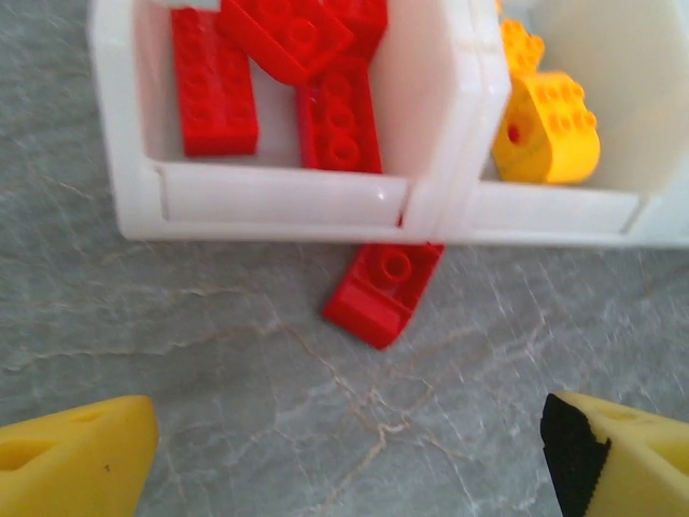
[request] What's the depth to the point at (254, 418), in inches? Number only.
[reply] 6.7
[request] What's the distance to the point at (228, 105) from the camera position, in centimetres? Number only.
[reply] 17.9
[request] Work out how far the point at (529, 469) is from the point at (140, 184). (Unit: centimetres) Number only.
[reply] 20.6
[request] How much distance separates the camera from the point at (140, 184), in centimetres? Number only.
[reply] 14.3
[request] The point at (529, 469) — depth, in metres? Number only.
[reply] 0.197
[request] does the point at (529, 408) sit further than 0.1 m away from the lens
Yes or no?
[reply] Yes.
